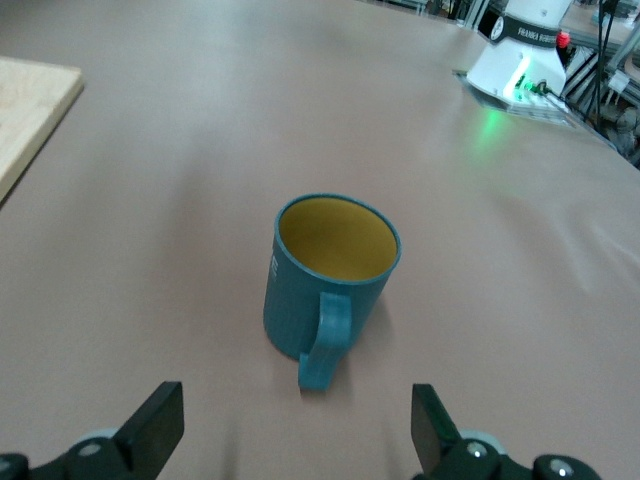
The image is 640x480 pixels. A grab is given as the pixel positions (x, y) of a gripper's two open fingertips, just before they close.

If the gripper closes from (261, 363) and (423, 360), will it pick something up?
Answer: No

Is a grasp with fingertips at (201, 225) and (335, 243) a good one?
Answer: No

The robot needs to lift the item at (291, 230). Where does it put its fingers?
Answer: [[260, 249], [394, 295]]

